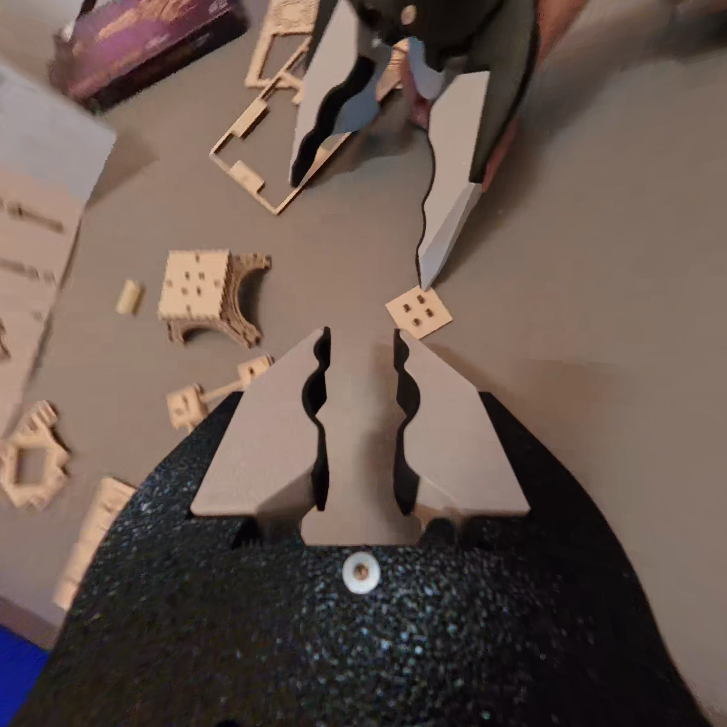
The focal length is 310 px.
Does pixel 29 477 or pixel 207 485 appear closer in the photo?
pixel 207 485

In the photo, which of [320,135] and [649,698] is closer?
[649,698]

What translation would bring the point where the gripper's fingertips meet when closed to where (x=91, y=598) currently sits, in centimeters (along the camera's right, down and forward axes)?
(-4.5, 5.3, -10.3)

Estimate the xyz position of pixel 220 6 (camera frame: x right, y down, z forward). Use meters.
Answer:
(-0.120, -0.300, 0.256)

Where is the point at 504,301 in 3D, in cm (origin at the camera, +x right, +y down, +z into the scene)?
(8.9, -3.9, 19.1)

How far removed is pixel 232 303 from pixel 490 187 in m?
0.190

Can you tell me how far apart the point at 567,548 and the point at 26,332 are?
1.229 ft

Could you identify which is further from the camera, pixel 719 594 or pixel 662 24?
pixel 662 24

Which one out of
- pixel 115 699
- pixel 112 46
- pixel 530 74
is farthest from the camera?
pixel 112 46

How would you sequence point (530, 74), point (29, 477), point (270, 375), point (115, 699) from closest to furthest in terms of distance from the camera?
point (115, 699) → point (270, 375) → point (530, 74) → point (29, 477)

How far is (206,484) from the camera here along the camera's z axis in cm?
6.8

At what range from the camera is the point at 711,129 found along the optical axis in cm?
18.2

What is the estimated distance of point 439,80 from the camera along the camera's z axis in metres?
0.159

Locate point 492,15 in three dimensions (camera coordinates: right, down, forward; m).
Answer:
(0.052, -0.139, 0.122)

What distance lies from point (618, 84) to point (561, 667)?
0.305 meters

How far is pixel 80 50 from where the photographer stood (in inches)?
11.23

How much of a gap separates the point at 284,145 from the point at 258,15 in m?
0.141

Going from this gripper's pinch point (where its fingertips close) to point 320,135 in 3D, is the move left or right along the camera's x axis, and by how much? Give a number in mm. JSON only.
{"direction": "left", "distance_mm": 27}

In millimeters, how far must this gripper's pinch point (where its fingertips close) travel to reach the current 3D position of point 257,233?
145

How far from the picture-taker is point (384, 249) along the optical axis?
21.3 centimetres

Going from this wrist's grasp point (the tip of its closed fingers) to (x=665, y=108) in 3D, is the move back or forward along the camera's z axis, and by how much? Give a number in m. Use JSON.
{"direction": "forward", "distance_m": 0.037}

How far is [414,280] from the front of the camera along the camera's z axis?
0.205 metres

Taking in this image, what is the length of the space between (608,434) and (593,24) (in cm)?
27.3

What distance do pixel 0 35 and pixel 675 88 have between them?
65.5 cm

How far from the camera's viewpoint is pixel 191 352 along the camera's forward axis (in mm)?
229

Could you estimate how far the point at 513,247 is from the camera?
7.69 inches

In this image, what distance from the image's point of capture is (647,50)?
19.8 centimetres
